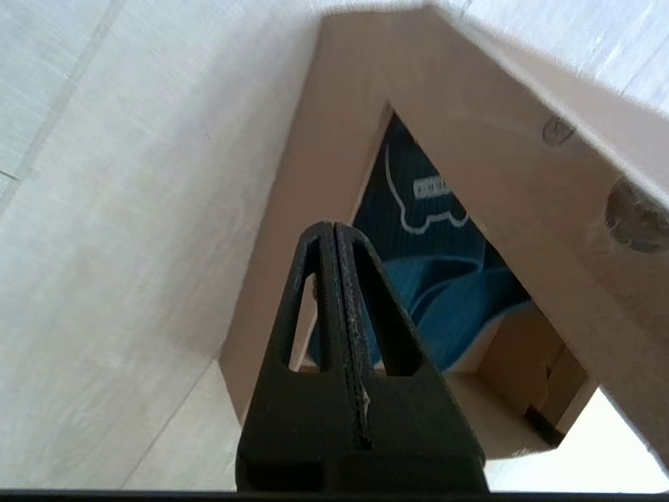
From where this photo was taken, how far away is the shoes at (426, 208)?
approximately 34.2 cm
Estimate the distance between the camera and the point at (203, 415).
approximately 43.4 cm
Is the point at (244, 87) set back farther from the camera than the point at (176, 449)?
no
